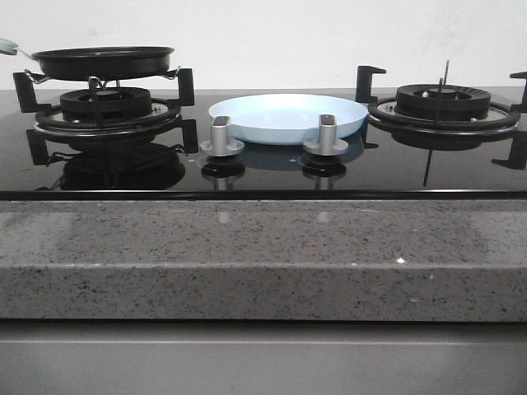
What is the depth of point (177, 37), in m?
0.759
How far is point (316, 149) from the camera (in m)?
0.353
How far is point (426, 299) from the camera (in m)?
0.240
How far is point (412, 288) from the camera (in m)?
0.238
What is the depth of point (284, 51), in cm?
76.1
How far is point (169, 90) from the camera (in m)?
0.794
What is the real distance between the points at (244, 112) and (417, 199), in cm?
29.3
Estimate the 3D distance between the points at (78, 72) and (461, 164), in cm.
72.9
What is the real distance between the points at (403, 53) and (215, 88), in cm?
36.4
